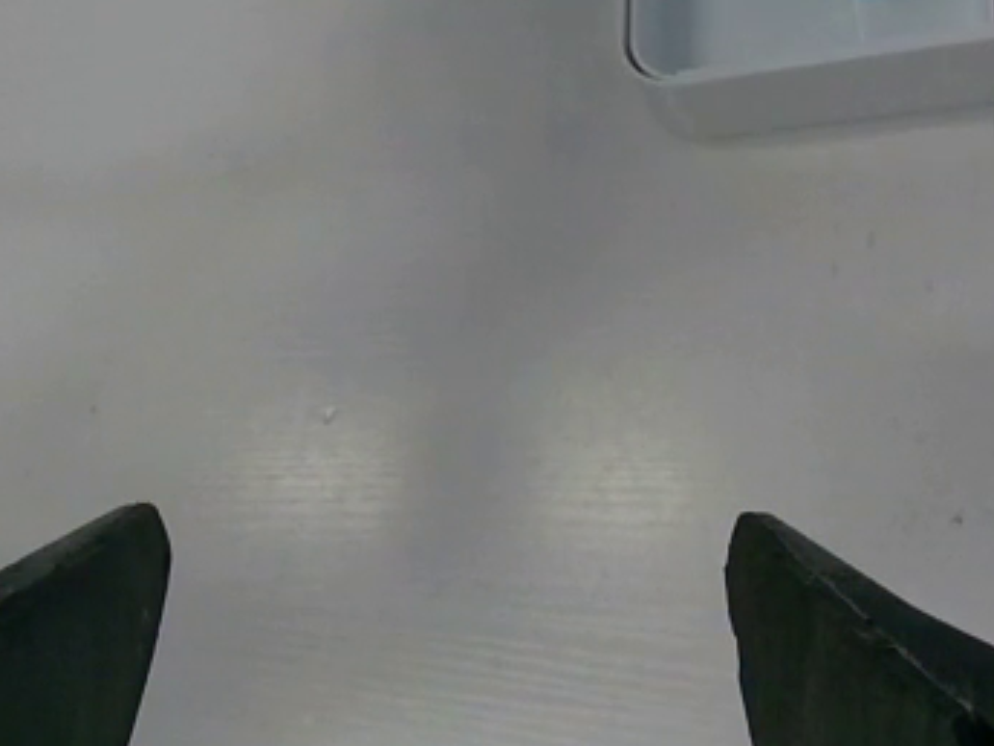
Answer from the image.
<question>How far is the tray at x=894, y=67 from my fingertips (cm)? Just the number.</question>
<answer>24.1</answer>
